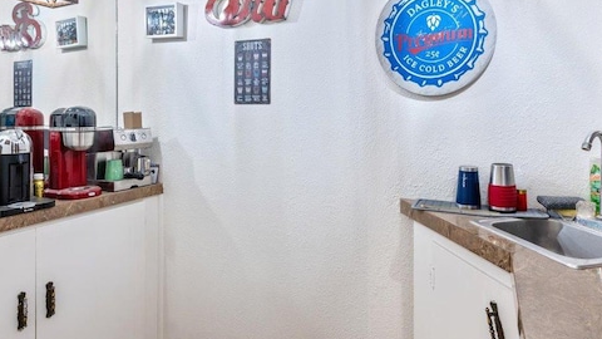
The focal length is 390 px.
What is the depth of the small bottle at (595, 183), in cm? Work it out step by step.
Endpoints: (595, 158), (596, 214)
Real size ≈ 21.7 cm
Size in the image = √((596 - 595)² + (214 - 158)²) = 56 px
Depth = focal length × real size / size in the image = 390 × 21.7 / 56 = 151.1 cm
